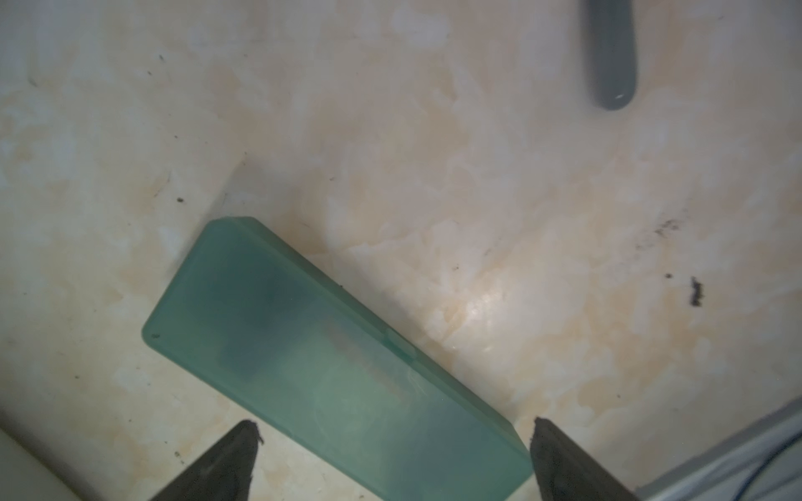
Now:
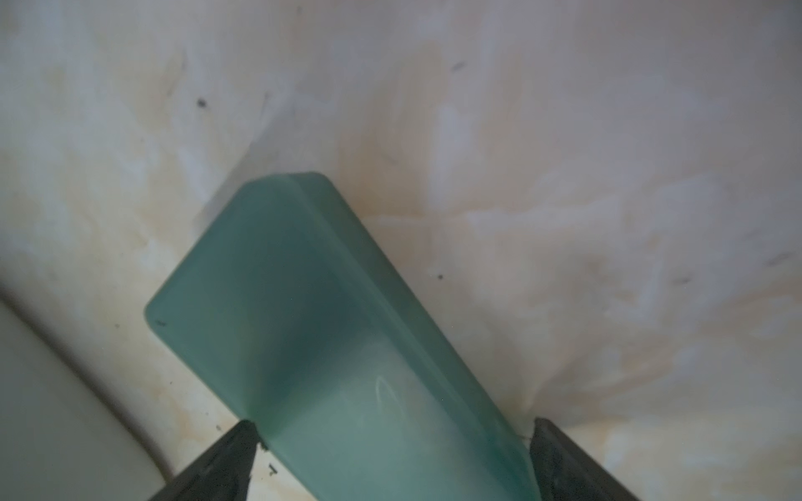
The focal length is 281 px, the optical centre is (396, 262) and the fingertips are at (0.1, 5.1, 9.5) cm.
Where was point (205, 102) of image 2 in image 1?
[182, 199]
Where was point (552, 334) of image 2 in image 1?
[422, 302]
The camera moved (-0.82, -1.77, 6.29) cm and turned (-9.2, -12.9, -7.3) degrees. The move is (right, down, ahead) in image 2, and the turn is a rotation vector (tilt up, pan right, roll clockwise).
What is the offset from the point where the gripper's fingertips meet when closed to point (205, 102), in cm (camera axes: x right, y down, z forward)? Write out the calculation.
Match in image 1: (182, 199)
Lens distortion: small
With the camera's turn undone = (182, 199) rotated by (9.2, 12.9, 7.3) degrees = (272, 140)
Disparity in x = 272 − 205 = 67 px
Pixels from centre = 272 − 396 = -124 px
Depth = (focal length × move right − pixels from centre × move ahead) / disparity = (281 × (-0.82) − (-124) × 6.29) / 67 = (-230.42 − (-779.96)) / 67 = 549.54 / 67 = 8.2 cm
Right of the camera ≈ -5.6 cm
Down from the camera ≈ -4.4 cm
From the fingertips = (right, down, depth) − fingertips = (-5.6, -4.4, 8.2) − (0.1, 5.1, 9.5) = (-5.7, -9.5, -1.3) cm
If I closed now, would that point be between the fingertips? no
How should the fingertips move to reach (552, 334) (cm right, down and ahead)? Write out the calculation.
Match in image 1: (422, 302)
Lens distortion: small
With the camera's turn undone = (422, 302) rotated by (9.2, 12.9, 7.3) degrees = (485, 265)
Disparity in y = 265 − 334 = -69 px
Pixels from centre = 265 − 262 = 3 px
Depth = (focal length × move down − pixels from centre × move ahead) / disparity = (281 × (-1.77) − 3 × 6.29) / (-69) = (-497.37 − 18.87) / (-69) = -516.24 / (-69) = 7.5 cm
Right of the camera = (x − centre x) × depth / focal length = (552 − 396) × 7.5 / 281 = 4.2 cm
Down from the camera = (y − centre y) × depth / focal length = (334 − 262) × 7.5 / 281 = 1.9 cm
From the fingertips = (right, down, depth) − fingertips = (4.2, 1.9, 7.5) − (0.1, 5.1, 9.5) = (4.1, -3.2, -2.0) cm
If I closed now, would that point be between the fingertips? no
